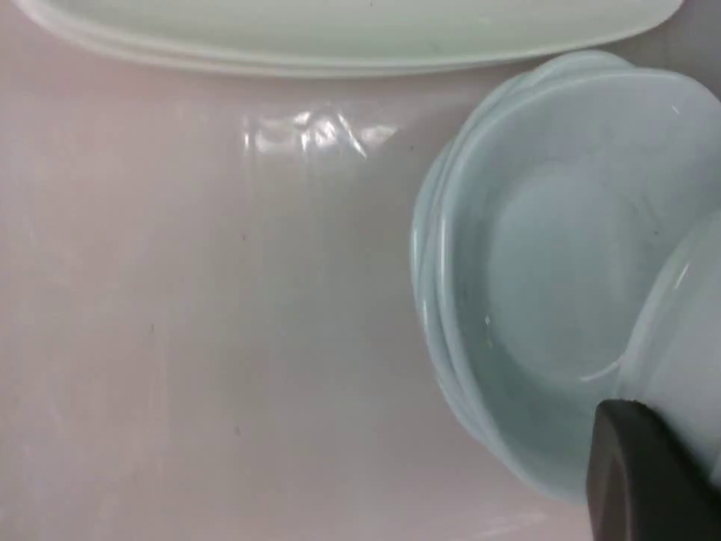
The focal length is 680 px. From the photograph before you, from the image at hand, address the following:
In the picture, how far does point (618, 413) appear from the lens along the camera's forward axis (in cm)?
10.7

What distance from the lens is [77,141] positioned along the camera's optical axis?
0.683 feet

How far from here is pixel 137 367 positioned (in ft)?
0.698

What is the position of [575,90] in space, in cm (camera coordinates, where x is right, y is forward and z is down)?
(6.5, 20.3, -5.4)

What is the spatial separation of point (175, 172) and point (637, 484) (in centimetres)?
16.7

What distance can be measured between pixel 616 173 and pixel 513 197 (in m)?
0.038

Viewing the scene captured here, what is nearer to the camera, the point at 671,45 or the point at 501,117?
the point at 501,117

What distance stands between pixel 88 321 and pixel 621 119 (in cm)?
17.5

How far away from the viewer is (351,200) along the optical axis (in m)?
0.231

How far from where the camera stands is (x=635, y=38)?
0.242m

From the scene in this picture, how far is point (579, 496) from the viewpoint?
201 mm

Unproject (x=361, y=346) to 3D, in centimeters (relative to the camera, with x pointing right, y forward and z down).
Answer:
(0.0, 23.3, 2.6)

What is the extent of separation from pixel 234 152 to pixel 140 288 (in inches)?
2.03

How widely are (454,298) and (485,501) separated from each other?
0.090m

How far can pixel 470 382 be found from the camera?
0.202m

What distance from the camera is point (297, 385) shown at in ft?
0.745

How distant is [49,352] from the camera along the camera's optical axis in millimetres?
205

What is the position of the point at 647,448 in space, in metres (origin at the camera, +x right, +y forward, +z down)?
(0.042, 0.097, 0.026)

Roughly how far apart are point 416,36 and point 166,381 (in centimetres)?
13.6
